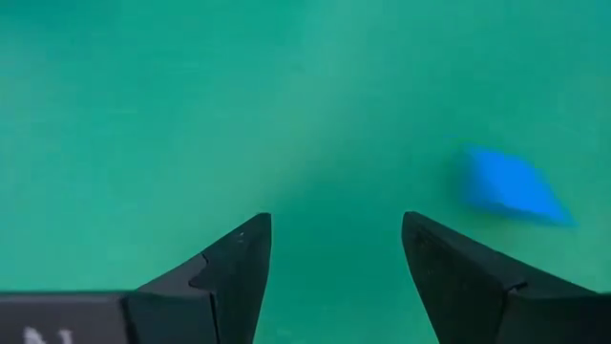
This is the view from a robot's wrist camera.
the blue block seen at 508,189 left/right of gripper: right
the blue block seen at 508,189 along-axis distance ahead of gripper (cm): 1.7
